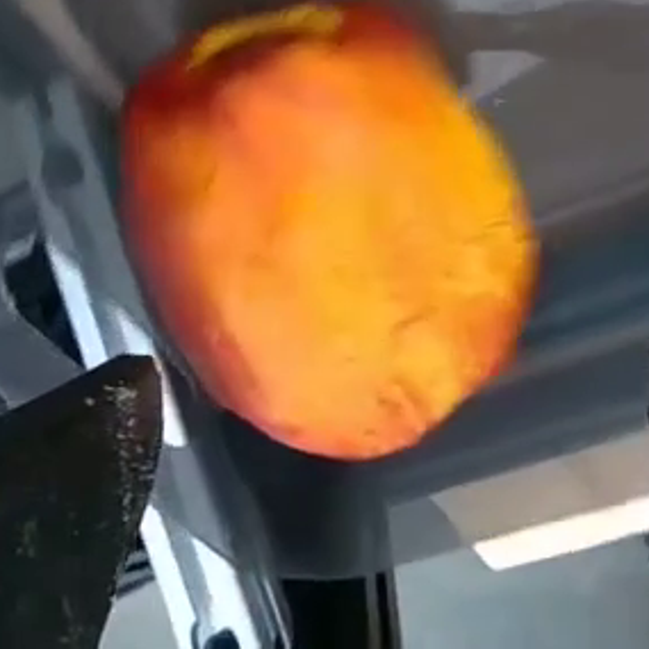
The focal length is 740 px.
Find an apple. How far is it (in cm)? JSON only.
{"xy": [326, 235], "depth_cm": 12.2}
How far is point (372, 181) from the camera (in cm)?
12.1
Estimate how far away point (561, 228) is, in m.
0.207
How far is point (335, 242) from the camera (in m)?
0.122
